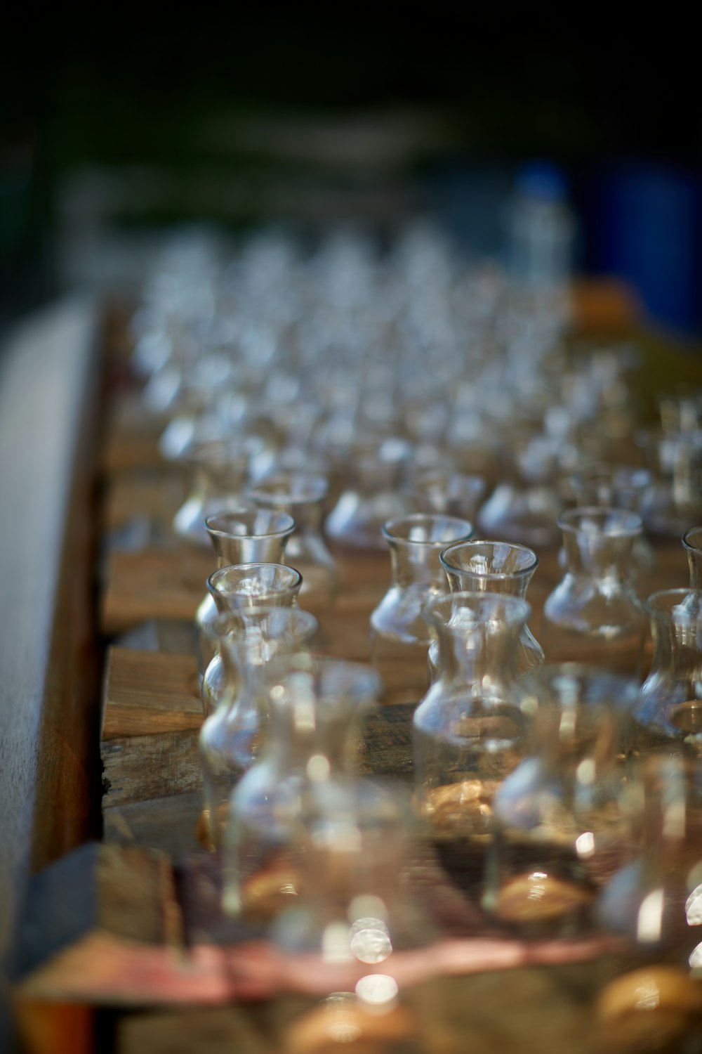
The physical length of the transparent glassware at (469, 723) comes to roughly 11.0 cm.
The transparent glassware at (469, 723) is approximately 4.3 cm in width.
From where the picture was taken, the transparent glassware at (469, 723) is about 68.6 cm away.
